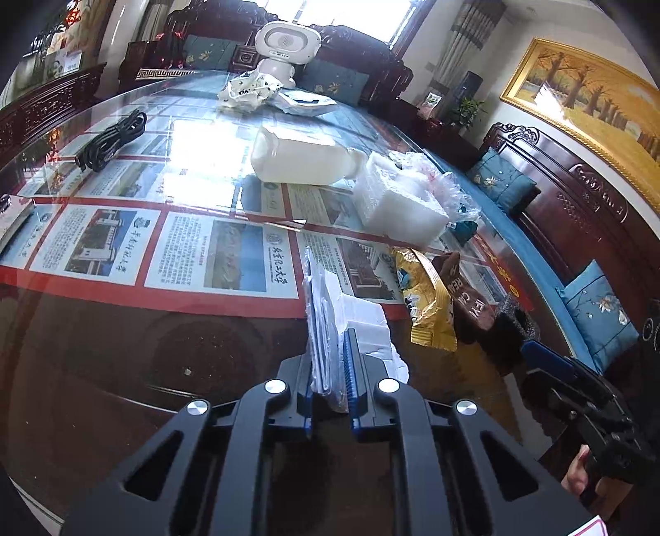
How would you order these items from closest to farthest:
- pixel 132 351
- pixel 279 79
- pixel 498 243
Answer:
pixel 132 351 → pixel 498 243 → pixel 279 79

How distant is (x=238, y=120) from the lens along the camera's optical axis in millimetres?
348

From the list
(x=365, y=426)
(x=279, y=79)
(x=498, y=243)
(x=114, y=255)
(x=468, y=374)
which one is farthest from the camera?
(x=279, y=79)

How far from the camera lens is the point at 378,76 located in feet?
5.427

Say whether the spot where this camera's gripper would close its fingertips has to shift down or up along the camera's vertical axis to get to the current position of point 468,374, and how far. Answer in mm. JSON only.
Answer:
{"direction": "down", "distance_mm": 47}

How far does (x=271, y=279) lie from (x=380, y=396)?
110 millimetres

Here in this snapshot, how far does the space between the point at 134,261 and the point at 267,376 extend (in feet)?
0.357

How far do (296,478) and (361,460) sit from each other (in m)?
0.035

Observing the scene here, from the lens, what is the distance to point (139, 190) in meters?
0.161

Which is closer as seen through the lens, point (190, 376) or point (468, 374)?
point (190, 376)

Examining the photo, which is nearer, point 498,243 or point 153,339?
point 153,339

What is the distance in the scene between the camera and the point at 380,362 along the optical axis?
0.096 metres

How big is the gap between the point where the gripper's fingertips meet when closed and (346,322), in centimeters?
1.6

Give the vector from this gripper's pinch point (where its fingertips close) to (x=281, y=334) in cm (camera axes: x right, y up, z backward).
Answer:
(-2.8, 0.1, -0.9)

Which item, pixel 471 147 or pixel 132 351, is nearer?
pixel 132 351

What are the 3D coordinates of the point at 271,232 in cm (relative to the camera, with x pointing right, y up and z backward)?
(-4.7, 3.4, -19.3)

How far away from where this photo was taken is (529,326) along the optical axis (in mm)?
227

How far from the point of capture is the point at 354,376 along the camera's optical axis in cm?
8.6

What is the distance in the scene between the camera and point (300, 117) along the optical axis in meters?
0.494

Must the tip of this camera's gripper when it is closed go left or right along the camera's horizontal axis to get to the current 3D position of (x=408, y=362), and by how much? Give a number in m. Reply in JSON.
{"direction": "right", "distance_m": 0.054}

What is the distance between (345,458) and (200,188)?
0.750 feet

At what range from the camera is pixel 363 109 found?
5.841 feet

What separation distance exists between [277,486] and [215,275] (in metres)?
0.123

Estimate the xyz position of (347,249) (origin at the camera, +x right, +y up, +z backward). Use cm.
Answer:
(1.4, 2.2, -21.8)

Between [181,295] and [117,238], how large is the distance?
70 mm

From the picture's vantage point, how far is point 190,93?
0.403m

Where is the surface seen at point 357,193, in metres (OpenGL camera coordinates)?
(0.030, 0.093, -0.278)
